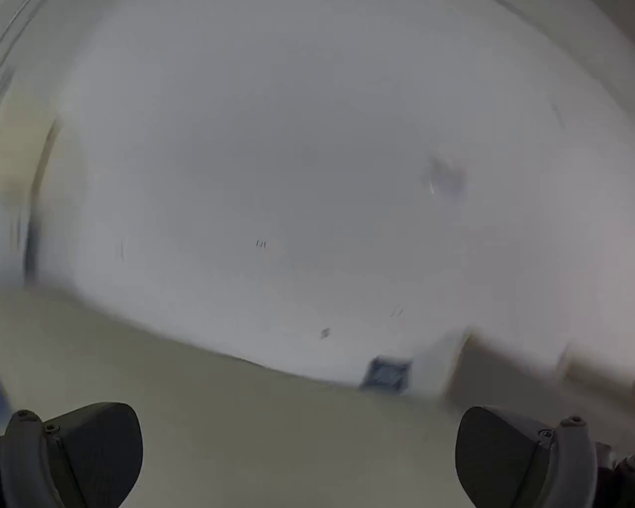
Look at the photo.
In this image, the depth of the spot at pixel (105, 240) is roughly 109.0 centimetres.
The vector from the spot at pixel (534, 350) to the spot at pixel (211, 119) has a length of 195.3 centimetres.
Straight-line distance, the spot at pixel (105, 240) to the spot at pixel (334, 225): 107.5 centimetres.
The z-distance from the camera to the spot at pixel (211, 119) is 111.9 centimetres.
